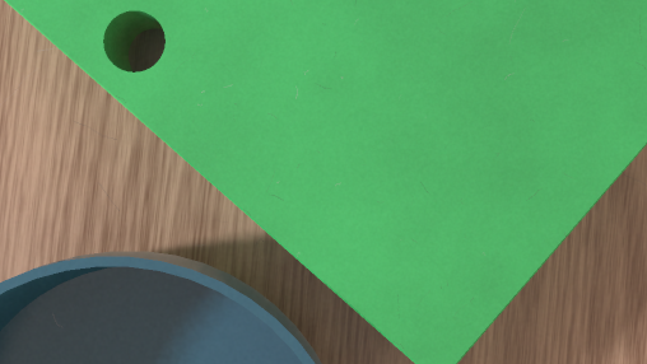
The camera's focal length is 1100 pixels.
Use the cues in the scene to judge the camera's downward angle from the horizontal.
88 degrees
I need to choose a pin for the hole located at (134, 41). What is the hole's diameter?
0.02 meters
